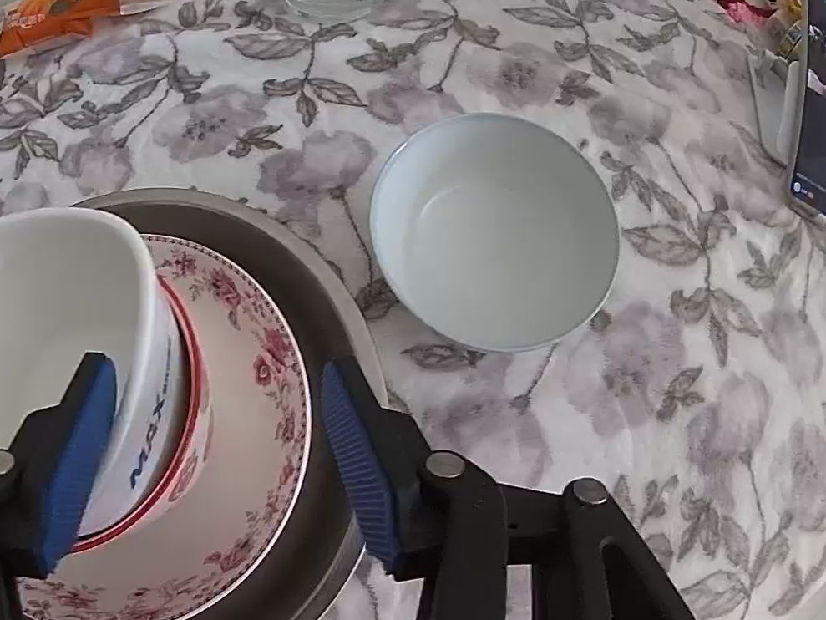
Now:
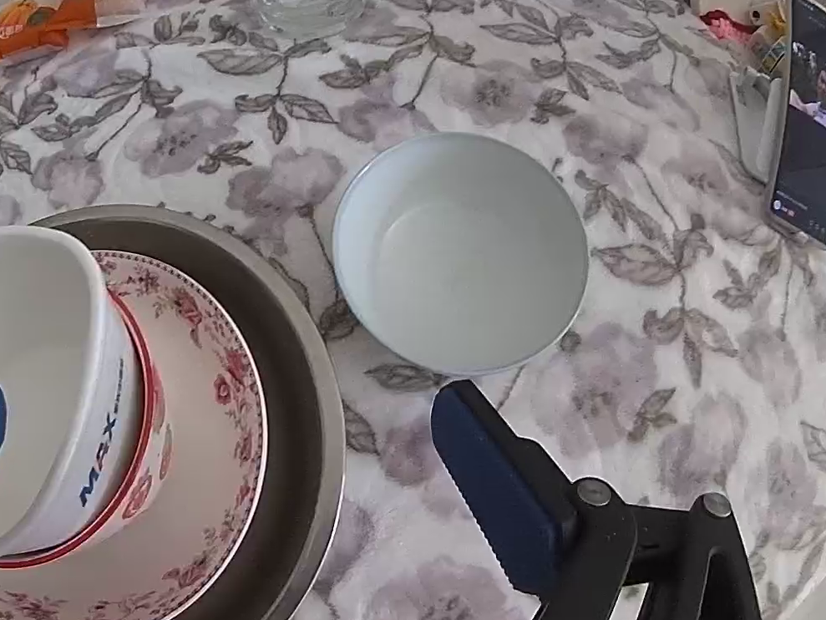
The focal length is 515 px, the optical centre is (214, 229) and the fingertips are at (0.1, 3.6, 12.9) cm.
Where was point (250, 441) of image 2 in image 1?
[292, 421]
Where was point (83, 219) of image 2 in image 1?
[117, 203]
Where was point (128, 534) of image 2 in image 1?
[172, 517]
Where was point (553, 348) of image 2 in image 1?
[585, 327]
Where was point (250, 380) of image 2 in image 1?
[292, 360]
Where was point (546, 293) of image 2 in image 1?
[579, 272]
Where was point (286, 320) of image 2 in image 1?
[326, 299]
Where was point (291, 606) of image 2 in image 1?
[334, 588]
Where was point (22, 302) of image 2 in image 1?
[63, 285]
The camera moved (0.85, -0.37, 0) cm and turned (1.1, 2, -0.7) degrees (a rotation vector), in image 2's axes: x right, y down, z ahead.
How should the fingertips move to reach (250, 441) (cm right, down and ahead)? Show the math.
In image 1: (292, 421)
Lens distortion: too large to triangulate
Depth by eye ~ 17.8 cm
Right of the camera ~ 1.3 cm
Down from the camera ~ 7.8 cm
From the fingertips = (right, down, depth) - fingertips = (1.3, 7.8, 17.8) - (0.1, 3.6, 12.9) = (1.2, 4.2, 4.9) cm
Would the fingertips close on that exact spot? no
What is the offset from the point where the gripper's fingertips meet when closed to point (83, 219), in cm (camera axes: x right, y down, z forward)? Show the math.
In image 1: (117, 203)
Lens distortion: too large to triangulate
Depth by eye ~ 25.2 cm
Right of the camera ~ -6.6 cm
Down from the camera ~ -0.5 cm
From the fingertips = (right, down, depth) - fingertips = (-6.6, -0.5, 25.2) - (0.1, 3.6, 12.9) = (-6.7, -4.1, 12.3) cm
Would the fingertips close on that exact spot? no
